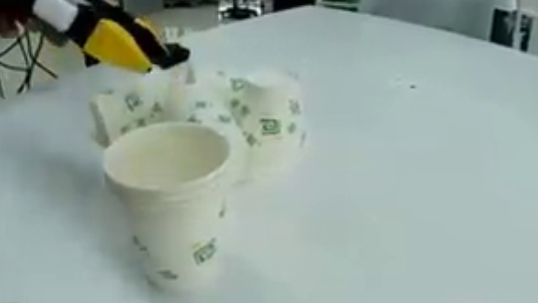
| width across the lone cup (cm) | 6.1 |
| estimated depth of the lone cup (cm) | 19.7 |
